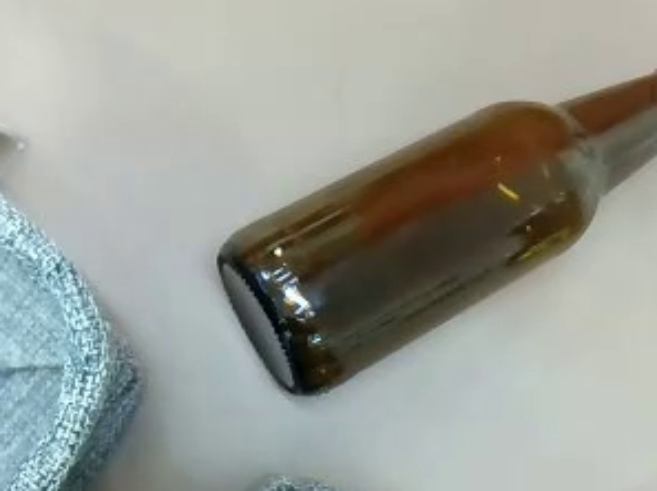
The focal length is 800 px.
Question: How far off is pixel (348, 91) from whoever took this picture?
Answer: ~0.290 m

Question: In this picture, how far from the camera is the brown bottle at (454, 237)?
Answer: ~0.233 m

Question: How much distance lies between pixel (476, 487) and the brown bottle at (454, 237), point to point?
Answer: ~0.093 m

